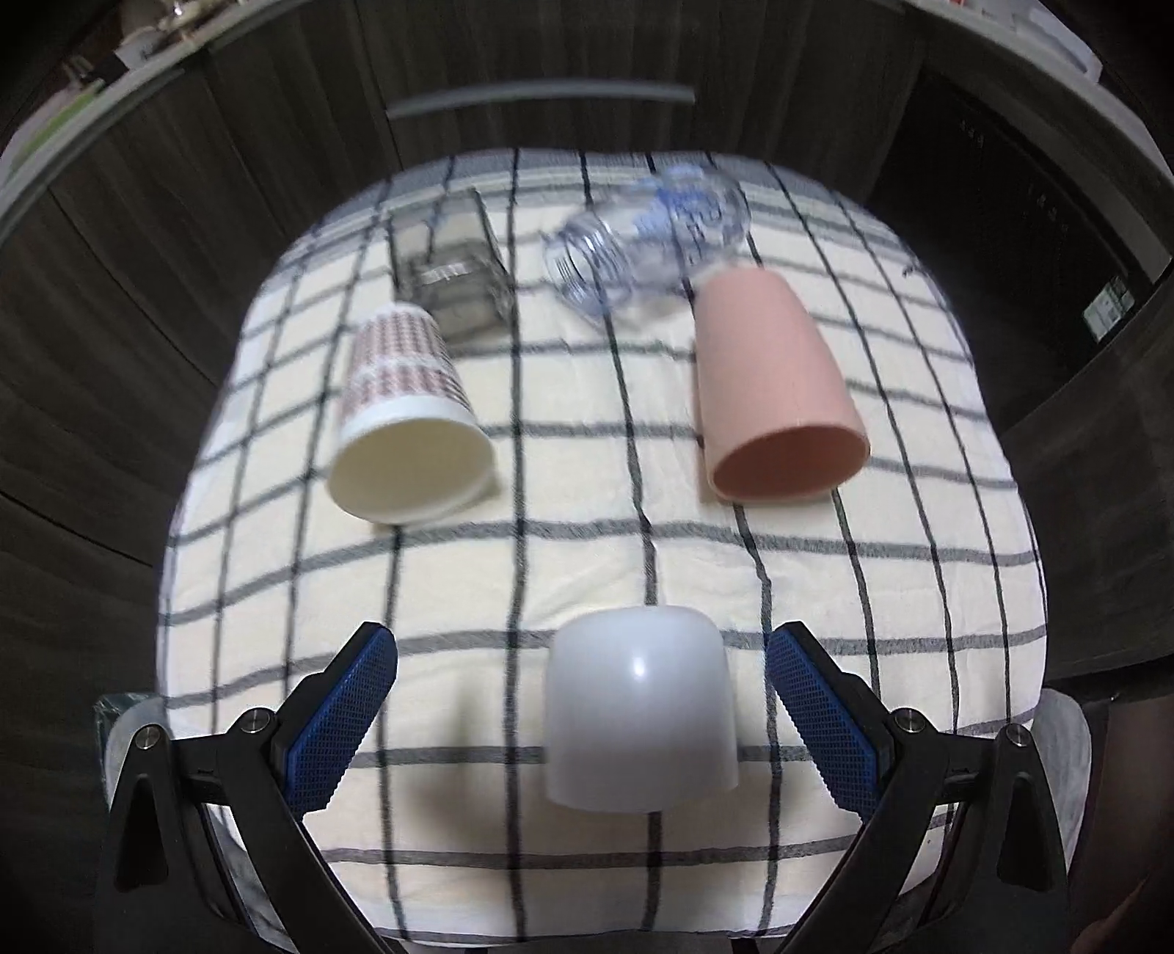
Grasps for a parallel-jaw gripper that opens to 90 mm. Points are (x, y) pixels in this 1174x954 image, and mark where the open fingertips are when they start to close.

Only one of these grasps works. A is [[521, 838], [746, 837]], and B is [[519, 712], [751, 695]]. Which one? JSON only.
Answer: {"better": "B", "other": "misses"}

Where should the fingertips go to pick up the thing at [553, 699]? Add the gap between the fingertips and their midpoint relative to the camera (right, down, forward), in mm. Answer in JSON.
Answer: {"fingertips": [[519, 705], [751, 692]], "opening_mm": 87, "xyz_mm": [20, 74, 151]}

